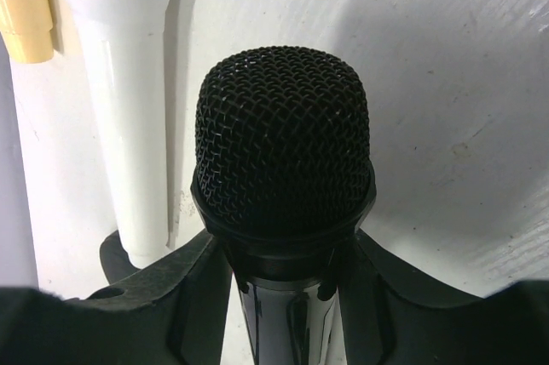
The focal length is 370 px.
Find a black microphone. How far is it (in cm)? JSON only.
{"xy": [283, 181], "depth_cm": 9.4}
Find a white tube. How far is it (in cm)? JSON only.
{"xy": [118, 1], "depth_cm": 13.8}
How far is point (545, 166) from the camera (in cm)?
10.9
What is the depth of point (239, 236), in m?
0.101
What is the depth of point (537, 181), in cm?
11.2
